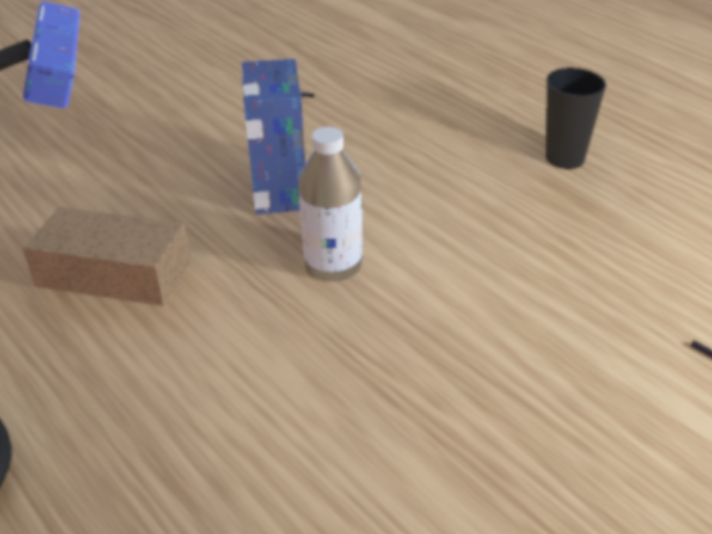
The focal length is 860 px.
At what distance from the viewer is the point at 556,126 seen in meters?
1.05

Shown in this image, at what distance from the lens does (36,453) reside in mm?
786

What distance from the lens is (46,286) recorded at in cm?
93.8

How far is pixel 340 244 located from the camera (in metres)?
0.90

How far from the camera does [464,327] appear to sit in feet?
2.89

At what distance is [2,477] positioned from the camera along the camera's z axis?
29.79 inches

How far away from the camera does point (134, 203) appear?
1.05 meters

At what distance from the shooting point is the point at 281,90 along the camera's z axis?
0.94 meters
